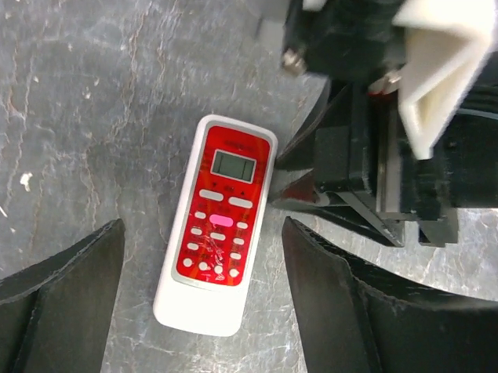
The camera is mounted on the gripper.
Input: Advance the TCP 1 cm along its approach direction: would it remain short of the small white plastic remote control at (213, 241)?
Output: Yes.
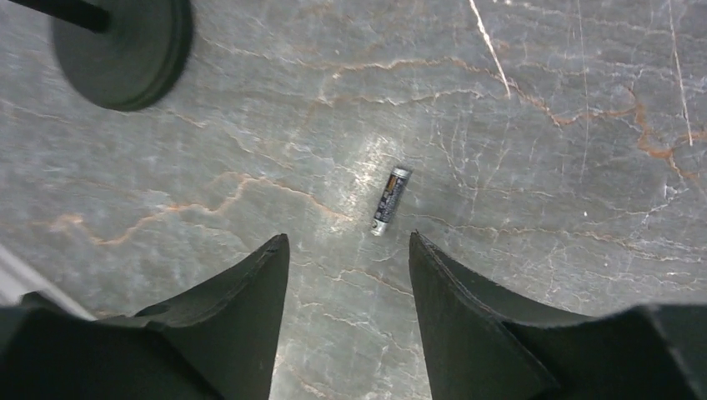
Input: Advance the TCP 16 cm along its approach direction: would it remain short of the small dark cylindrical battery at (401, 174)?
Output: No.
